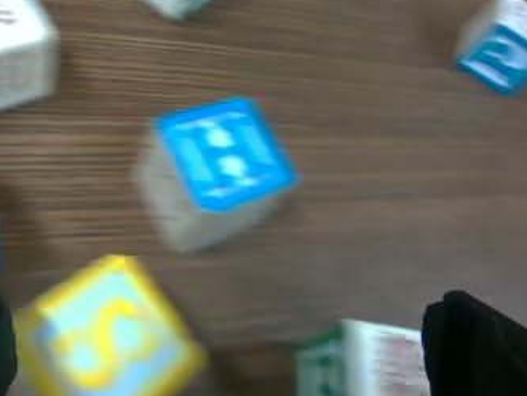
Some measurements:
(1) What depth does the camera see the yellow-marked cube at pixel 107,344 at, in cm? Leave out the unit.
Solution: 10.4
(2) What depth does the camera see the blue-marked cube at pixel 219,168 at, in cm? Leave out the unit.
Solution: 13.8
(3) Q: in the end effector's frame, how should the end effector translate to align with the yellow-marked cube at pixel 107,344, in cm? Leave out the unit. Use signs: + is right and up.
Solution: (-2.3, -1.1)
